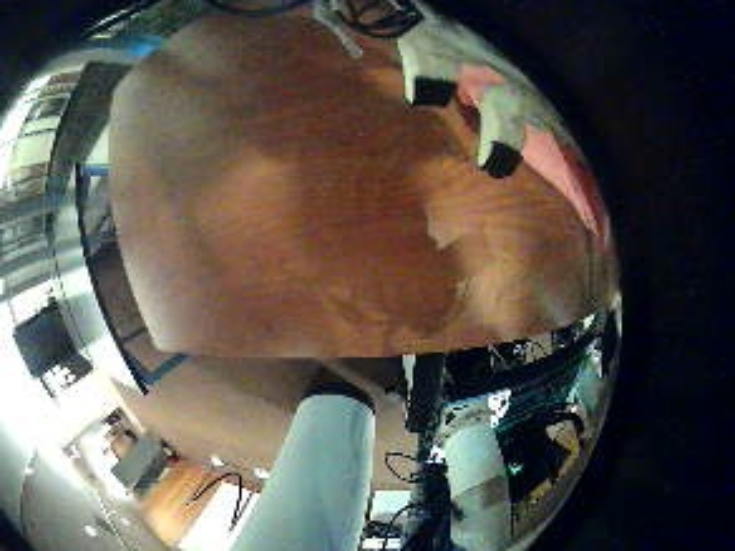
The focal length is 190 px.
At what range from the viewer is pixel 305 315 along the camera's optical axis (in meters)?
0.16

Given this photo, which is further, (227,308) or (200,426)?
(200,426)

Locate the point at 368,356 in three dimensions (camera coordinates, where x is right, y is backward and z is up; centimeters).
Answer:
(0.5, -17.6, -7.6)

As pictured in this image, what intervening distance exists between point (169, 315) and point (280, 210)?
8.47 inches

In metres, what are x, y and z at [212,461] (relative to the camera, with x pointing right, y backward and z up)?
(-2.503, -1.564, -3.543)

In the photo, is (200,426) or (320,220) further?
(200,426)

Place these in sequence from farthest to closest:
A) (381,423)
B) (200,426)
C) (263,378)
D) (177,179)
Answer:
1. (200,426)
2. (381,423)
3. (263,378)
4. (177,179)

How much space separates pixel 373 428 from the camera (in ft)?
2.96

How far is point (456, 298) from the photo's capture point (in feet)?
0.55

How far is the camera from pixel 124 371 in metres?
0.18

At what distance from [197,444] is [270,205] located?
4.01 m

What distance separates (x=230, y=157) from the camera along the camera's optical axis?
0.13m

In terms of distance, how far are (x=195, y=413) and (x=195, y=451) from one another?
6.729ft

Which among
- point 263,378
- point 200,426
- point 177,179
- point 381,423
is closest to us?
point 177,179

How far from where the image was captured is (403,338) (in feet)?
0.57

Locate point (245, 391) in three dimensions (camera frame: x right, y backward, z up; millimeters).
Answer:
(-909, -1091, -933)

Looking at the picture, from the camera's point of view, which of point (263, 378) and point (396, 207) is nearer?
point (396, 207)

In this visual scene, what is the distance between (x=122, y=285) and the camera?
81.2 cm

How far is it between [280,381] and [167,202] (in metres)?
1.29

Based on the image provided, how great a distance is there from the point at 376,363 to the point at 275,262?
1.01 metres

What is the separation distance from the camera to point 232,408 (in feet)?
3.78

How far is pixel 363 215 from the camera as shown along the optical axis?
0.15 meters

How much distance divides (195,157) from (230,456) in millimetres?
3503
